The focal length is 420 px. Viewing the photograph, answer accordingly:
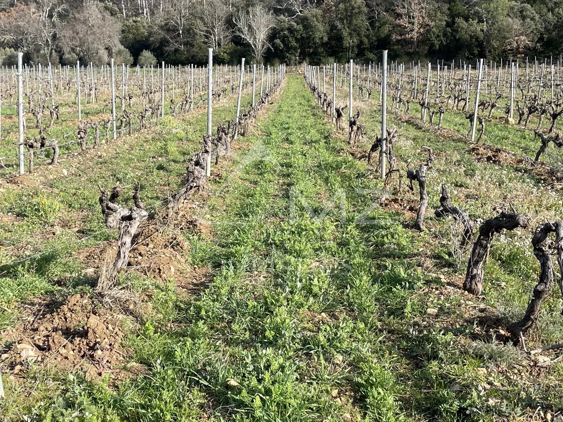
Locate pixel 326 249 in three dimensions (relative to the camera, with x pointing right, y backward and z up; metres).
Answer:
(0.59, -5.55, -0.50)

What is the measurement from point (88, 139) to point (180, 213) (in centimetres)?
706

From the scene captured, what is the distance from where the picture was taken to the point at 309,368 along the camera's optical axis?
3430 mm

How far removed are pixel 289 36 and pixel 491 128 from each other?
4600 centimetres

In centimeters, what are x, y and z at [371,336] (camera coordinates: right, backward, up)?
(81, -379, -113)

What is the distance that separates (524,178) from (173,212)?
22.6 ft

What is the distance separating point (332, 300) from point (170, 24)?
6638 centimetres

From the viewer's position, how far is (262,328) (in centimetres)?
389

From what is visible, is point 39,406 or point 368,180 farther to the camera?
point 368,180

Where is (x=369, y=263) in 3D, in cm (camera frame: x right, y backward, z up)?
(105, -509, -63)

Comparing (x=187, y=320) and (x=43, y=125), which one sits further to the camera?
(x=43, y=125)

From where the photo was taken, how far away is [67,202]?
7000mm

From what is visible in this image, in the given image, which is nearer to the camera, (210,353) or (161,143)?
(210,353)

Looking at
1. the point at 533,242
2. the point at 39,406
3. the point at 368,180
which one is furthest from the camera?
the point at 368,180

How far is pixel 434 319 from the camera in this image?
400 centimetres

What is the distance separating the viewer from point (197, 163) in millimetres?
7531

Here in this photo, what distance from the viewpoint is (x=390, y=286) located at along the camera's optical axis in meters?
4.57

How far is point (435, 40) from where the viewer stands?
1871 inches

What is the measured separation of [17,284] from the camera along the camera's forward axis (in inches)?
168

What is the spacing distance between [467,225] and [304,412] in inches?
128

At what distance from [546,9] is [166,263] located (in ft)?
178

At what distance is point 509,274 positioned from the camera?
486cm

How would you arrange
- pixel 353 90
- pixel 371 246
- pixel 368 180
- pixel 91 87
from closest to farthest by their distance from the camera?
pixel 371 246 → pixel 368 180 → pixel 91 87 → pixel 353 90
